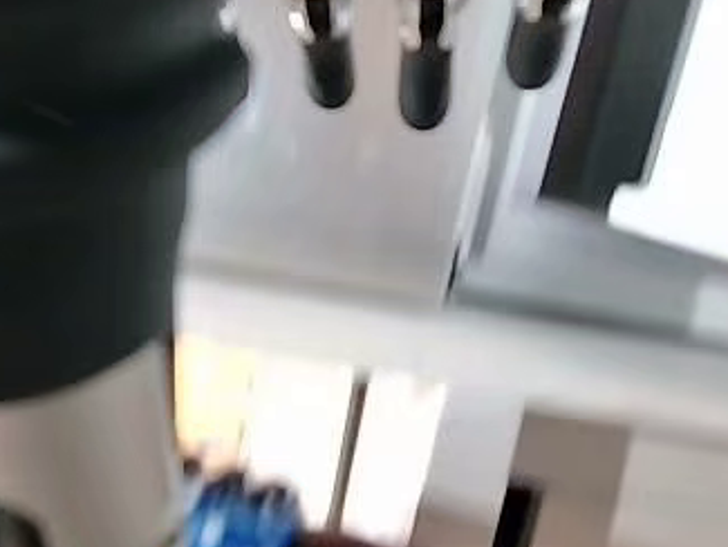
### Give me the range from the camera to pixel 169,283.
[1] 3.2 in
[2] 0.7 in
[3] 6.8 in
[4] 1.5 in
1

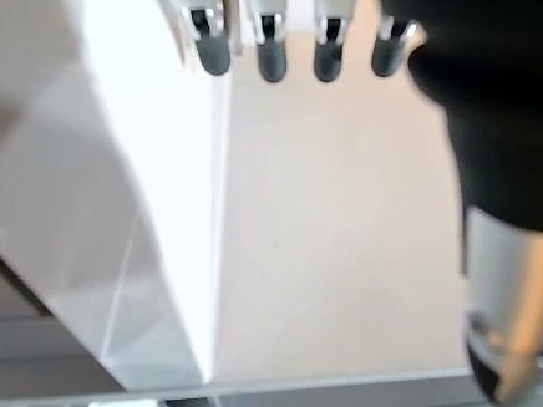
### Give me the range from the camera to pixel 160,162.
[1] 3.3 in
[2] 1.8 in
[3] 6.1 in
3

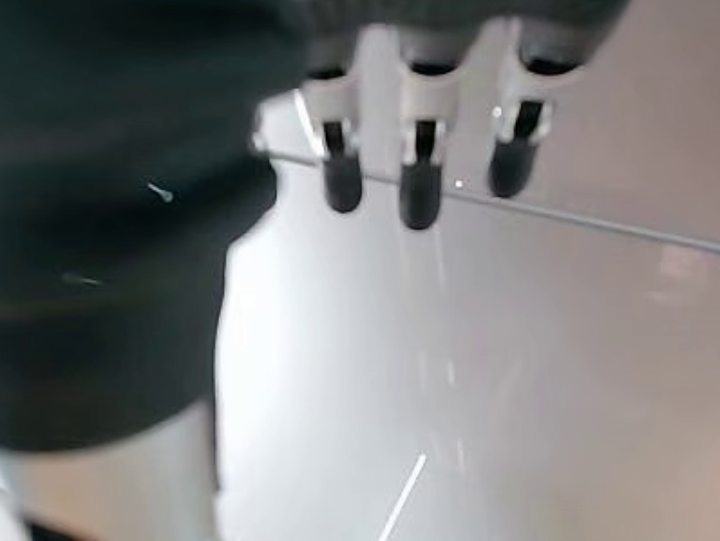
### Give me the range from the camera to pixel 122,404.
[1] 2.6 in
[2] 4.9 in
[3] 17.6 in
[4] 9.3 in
1

